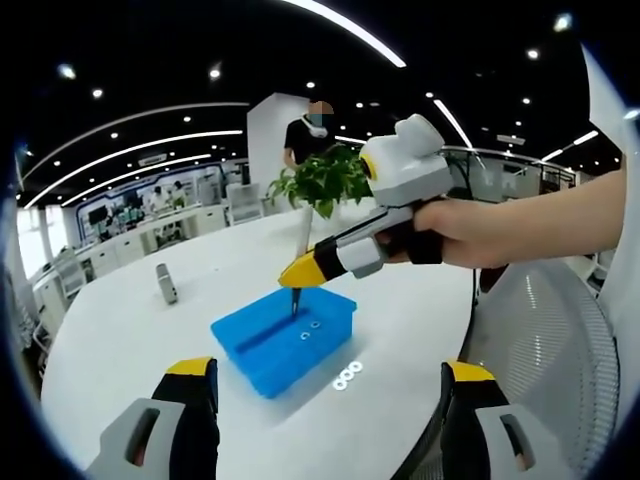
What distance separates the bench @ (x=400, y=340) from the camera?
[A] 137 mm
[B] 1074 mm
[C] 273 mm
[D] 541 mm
C
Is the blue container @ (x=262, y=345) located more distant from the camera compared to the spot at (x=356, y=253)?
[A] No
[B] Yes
B
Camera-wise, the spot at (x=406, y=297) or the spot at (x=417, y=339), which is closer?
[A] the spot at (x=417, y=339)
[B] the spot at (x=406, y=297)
A
